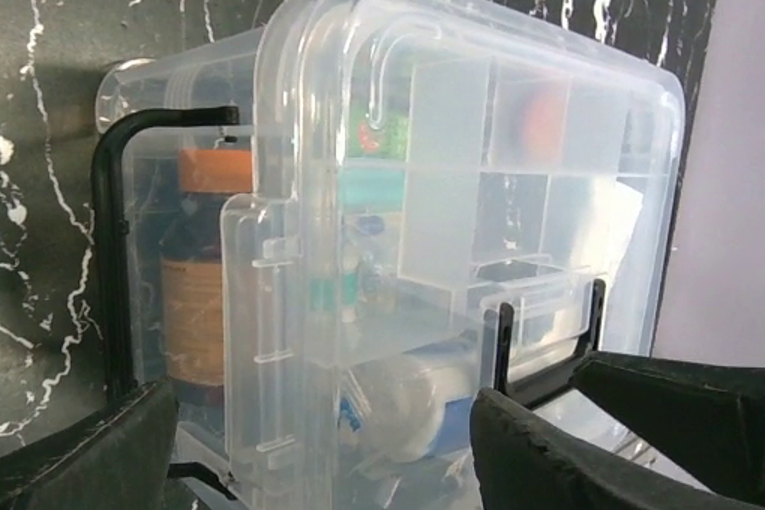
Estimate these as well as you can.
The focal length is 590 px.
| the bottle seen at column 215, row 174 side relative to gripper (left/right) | left |
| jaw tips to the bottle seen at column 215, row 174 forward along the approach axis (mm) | 98 |
